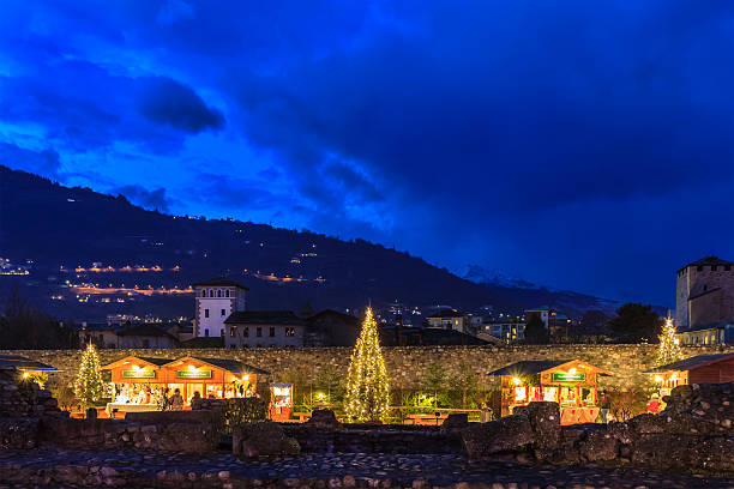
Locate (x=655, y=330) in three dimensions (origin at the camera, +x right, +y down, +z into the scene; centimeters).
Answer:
(2233, 664, 4997)

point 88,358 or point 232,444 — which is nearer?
point 232,444

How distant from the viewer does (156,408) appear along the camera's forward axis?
872 inches

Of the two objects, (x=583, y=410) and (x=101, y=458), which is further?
(x=583, y=410)

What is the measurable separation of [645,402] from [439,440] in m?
18.0

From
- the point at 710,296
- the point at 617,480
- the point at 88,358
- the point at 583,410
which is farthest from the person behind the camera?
the point at 710,296

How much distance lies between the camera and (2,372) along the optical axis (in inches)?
380

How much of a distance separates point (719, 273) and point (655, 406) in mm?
40202

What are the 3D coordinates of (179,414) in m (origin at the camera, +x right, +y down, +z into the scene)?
(-2.66, 2.41, 9.15)

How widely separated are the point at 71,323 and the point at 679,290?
184 ft

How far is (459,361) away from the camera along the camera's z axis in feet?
102

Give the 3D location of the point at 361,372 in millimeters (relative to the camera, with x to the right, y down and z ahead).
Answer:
(-178, 4209, 21266)

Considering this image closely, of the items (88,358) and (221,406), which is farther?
(88,358)

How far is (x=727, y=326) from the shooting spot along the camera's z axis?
3609cm

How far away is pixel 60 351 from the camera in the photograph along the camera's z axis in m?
35.7

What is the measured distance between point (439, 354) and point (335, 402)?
5882 mm

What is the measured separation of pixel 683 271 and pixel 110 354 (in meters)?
48.6

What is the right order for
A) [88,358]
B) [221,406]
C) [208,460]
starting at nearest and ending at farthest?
[208,460] → [221,406] → [88,358]

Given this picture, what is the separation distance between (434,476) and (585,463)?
1.70 metres

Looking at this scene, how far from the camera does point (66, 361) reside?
117 ft

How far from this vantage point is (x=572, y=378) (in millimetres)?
22453

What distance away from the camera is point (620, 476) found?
6.44 metres

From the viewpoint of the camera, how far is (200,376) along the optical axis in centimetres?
2422
